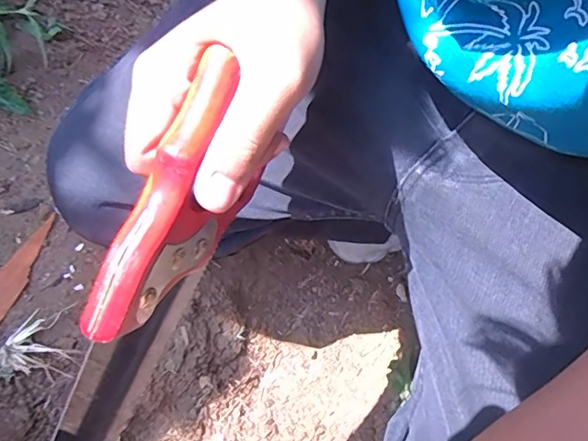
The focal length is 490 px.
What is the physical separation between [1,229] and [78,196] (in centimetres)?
20.9

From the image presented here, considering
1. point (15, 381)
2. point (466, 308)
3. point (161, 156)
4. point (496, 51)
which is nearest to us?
point (161, 156)

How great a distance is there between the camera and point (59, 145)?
0.383m

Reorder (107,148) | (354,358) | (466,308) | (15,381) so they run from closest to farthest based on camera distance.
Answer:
(466,308) < (107,148) < (15,381) < (354,358)

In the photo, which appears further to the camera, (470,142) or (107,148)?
(107,148)

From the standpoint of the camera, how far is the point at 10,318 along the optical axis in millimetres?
473

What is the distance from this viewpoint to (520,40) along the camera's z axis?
23.3cm

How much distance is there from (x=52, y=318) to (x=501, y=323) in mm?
402

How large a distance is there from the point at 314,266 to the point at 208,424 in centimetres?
23.6

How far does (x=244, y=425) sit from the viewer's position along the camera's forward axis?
0.542 m

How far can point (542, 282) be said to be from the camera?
0.902 feet

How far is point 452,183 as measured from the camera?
306 mm

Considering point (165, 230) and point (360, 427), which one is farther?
point (360, 427)

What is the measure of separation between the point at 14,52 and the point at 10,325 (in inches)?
14.59

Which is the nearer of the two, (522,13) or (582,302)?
(522,13)

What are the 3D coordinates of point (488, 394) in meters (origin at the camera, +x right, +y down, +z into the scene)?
(0.113, 0.102, 0.280)

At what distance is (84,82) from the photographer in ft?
2.202

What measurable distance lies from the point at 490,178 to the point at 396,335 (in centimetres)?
34.2

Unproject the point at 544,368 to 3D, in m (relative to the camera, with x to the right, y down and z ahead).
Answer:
(0.139, 0.082, 0.266)

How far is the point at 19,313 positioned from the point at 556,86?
48.6 cm

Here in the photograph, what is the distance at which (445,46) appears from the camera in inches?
10.97

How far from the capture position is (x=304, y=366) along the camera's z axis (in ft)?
1.937

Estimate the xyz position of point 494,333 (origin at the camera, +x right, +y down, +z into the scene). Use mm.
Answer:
(119, 67, 284)
